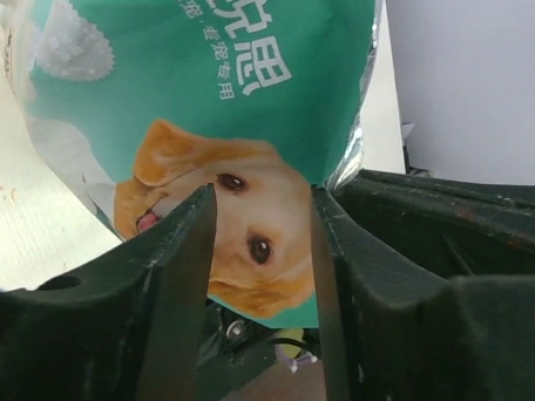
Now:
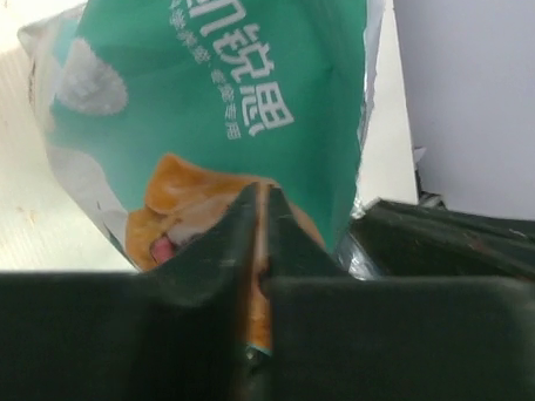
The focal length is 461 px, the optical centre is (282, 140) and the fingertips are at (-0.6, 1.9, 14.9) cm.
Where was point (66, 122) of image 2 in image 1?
[47, 90]
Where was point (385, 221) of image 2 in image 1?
[369, 191]
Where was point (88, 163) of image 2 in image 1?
[72, 134]
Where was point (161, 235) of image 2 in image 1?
[146, 210]
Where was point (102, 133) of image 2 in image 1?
[87, 100]
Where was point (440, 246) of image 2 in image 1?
[426, 215]
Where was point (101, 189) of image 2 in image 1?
[86, 161]
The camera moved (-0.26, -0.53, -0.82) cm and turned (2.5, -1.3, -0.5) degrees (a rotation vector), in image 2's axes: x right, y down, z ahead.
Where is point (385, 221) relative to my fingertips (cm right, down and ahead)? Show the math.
In image 1: (369, 191)
Lens distortion: small
Corrected for the turn = (369, 191) rotated by (-2.5, 1.3, 0.5) degrees = (380, 213)
Parallax in y = 213 - 221 = -8 px, too small to triangulate
Depth by eye ~ 15.0 cm
Right of the camera = (x - centre x) * depth / focal length = (385 - 282) * 15.0 / 461 = 3.4 cm
Down from the camera = (y - centre y) * depth / focal length = (221 - 140) * 15.0 / 461 = 2.6 cm
Offset = (right, down, depth) - fingertips = (3.4, 2.6, 15.0) - (-0.6, 1.9, 14.9) = (4.0, 0.7, 0.1) cm
Is that point where the fingertips would close? maybe
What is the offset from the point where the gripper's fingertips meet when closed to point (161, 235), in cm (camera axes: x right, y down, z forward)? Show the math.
In image 1: (146, 210)
Lens distortion: small
Corrected for the turn = (146, 210) rotated by (-2.5, 1.3, 0.5) degrees = (156, 229)
Parallax in y = 229 - 235 = -6 px, too small to triangulate
Depth by eye ~ 22.8 cm
Right of the camera = (x - centre x) * depth / focal length = (161 - 282) * 22.8 / 461 = -6.0 cm
Down from the camera = (y - centre y) * depth / focal length = (235 - 140) * 22.8 / 461 = 4.7 cm
Offset = (right, down, depth) - fingertips = (-6.0, 4.7, 22.8) - (-0.6, 1.9, 14.9) = (-5.4, 2.8, 7.9) cm
Is that point where the fingertips would close? no
